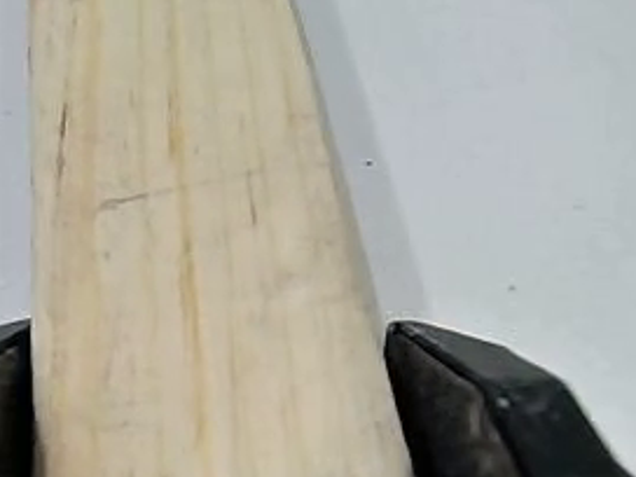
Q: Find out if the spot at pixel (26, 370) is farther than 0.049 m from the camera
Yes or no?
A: Yes
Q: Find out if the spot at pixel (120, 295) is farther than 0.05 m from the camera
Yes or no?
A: Yes
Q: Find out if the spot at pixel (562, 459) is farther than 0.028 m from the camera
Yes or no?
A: Yes
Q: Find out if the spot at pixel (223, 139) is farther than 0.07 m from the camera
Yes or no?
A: Yes
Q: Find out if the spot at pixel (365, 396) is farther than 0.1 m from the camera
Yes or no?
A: No
